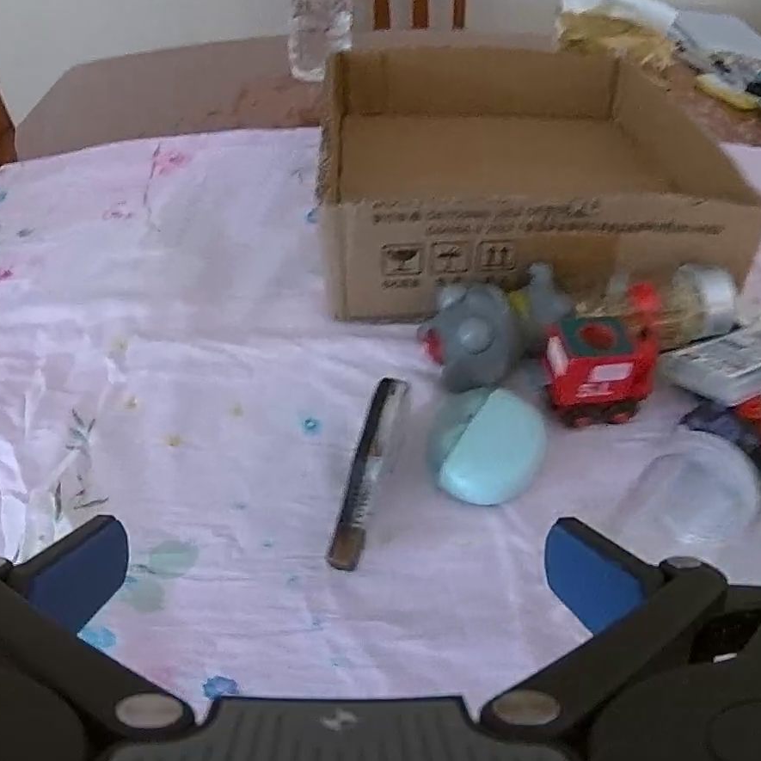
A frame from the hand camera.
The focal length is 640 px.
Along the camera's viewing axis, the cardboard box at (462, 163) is 44.4 cm out.
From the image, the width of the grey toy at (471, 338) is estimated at 4.6 cm.
